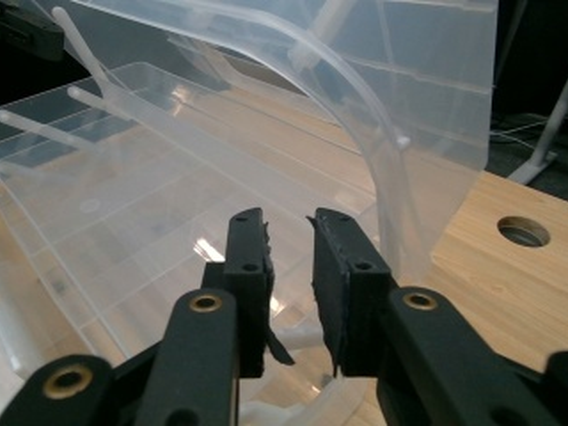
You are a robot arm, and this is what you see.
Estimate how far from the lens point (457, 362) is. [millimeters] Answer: about 56mm
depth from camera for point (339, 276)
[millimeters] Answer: about 81mm
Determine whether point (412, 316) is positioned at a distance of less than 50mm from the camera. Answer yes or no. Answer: no
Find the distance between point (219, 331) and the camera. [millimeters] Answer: about 62mm
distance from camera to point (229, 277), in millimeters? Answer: about 76mm
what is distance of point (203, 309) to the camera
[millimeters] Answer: about 68mm
